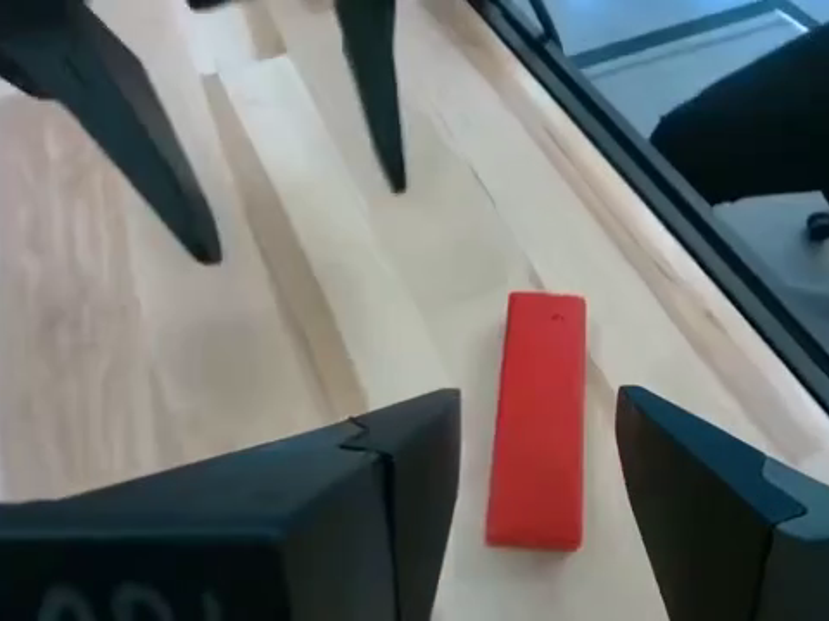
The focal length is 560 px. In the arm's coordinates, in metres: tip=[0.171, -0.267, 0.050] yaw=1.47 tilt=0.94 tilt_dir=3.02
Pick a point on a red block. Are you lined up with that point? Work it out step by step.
Red block: pixel (536, 494)
Where the gripper would land if lowered vertically: (520, 484)
Error right in the image ≈ 0.004 m
Error up in the image ≈ -0.003 m
Image right, in the arm's axes = (cos(yaw), sin(yaw)) = (cos(1.47), sin(1.47)) = (0.101, 0.995)
Image up, in the arm's axes = (-sin(yaw), cos(yaw)) = (-0.995, 0.101)
Move = error right * image right + error up * image up = 0.004 * (0.101, 0.995) + (-0.003) * (-0.995, 0.101) = (0.003, 0.004) m
Goal = tip + move = (0.171, -0.267) + (0.003, 0.004) = (0.174, -0.263) m
Length of the move = sqrt(0.003^2 + 0.004^2) = 0.005 m
Lined up (within 0.02 m)? 0.005 < 0.02, so yes
